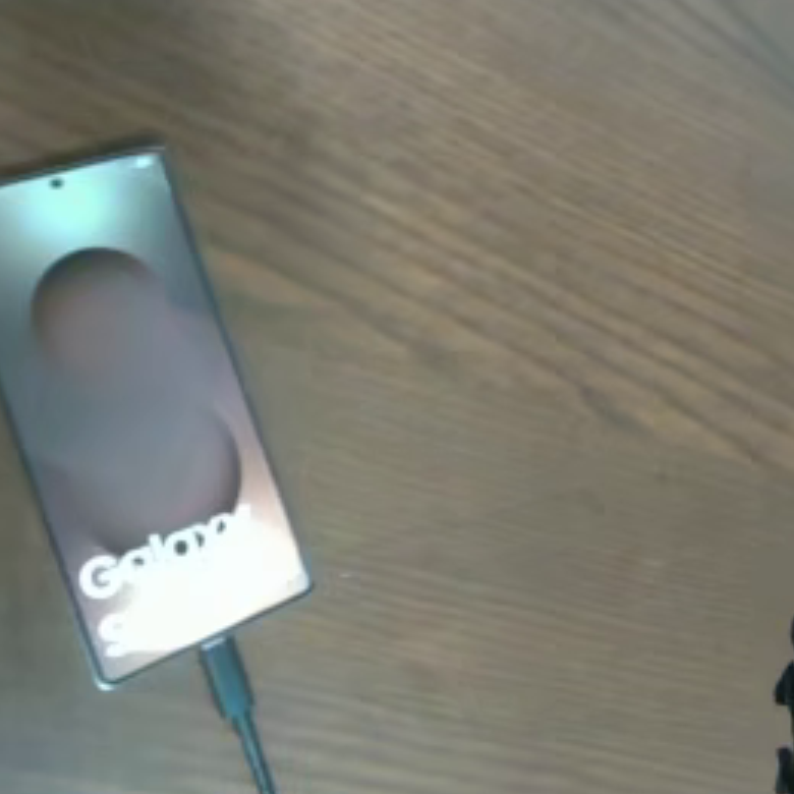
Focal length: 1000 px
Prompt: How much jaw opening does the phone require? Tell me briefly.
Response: Approximately 7.3 centimeters.

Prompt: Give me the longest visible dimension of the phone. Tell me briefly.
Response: 16.0 centimeters end to end.

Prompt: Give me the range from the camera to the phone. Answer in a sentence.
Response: Its depth is about 32.1 centimeters.

